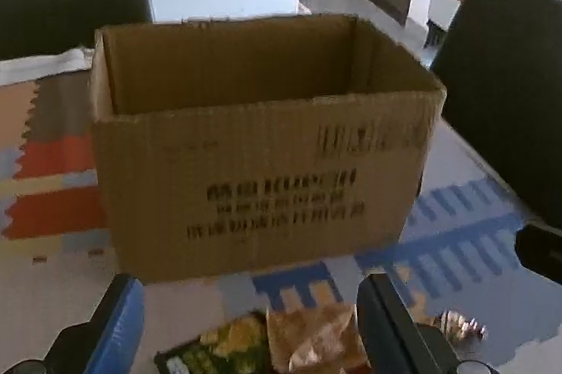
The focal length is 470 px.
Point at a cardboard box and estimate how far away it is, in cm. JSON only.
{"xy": [254, 143], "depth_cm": 28.4}
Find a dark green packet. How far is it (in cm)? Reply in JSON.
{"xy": [211, 369], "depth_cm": 27.9}
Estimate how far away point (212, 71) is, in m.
0.407
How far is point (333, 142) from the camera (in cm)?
29.6
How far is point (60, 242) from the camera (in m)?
0.381
